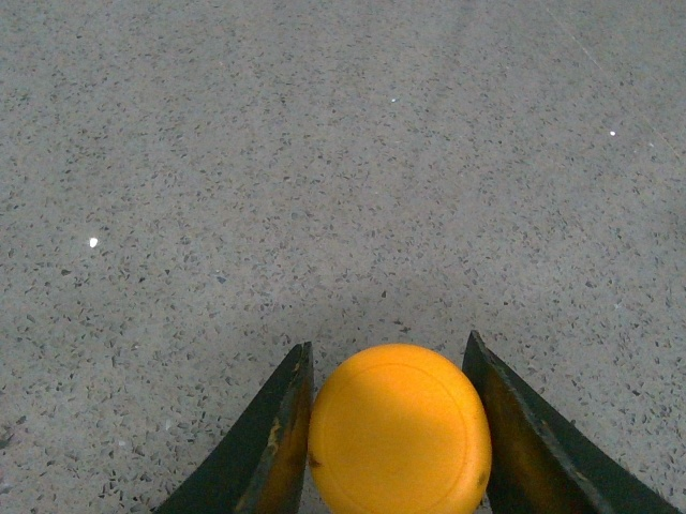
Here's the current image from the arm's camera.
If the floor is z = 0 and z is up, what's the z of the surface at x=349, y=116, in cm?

Its height is 0.0 cm.

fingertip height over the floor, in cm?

The drop is 6.5 cm.

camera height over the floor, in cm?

The camera is at 16.1 cm.

